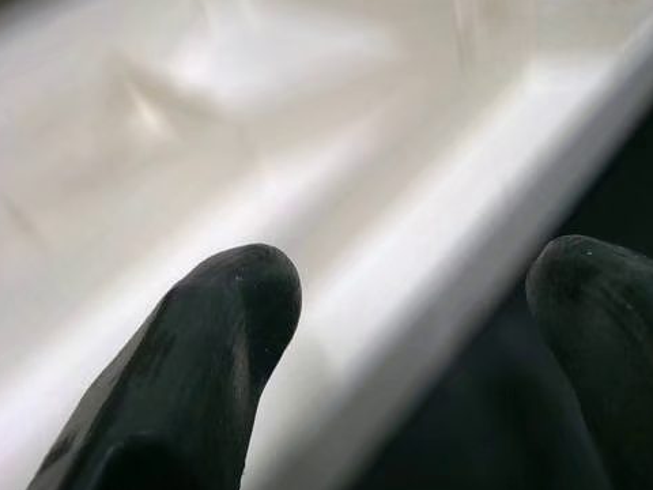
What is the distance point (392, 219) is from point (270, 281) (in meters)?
0.08

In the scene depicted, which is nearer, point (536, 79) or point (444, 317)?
point (444, 317)

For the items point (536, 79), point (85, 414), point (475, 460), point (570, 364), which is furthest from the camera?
point (536, 79)

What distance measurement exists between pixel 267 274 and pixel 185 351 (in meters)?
0.02

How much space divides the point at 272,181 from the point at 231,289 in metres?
0.12

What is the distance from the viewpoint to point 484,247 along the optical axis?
14.3 cm

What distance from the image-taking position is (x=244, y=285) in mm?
81

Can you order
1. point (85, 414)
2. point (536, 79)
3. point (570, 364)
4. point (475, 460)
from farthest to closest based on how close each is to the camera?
point (536, 79) > point (475, 460) > point (570, 364) > point (85, 414)

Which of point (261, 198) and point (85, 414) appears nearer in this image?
point (85, 414)

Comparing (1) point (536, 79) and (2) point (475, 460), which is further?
(1) point (536, 79)

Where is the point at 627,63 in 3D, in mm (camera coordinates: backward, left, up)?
(-160, -91, 55)

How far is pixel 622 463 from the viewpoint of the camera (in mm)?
69

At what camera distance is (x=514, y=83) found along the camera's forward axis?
7.46 inches

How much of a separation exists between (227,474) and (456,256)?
8.9 centimetres

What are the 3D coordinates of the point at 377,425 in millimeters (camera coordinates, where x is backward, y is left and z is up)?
(-133, -12, -43)

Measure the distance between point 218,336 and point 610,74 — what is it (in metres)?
0.15

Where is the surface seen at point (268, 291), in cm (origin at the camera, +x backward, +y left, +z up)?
(-8.7, 0.9, -0.7)

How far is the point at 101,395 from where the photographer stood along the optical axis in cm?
6.3

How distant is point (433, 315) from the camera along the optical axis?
137mm

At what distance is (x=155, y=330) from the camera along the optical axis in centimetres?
7.0

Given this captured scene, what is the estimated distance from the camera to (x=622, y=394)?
7.0 centimetres

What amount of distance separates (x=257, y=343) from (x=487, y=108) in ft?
0.45

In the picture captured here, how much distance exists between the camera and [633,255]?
78 millimetres
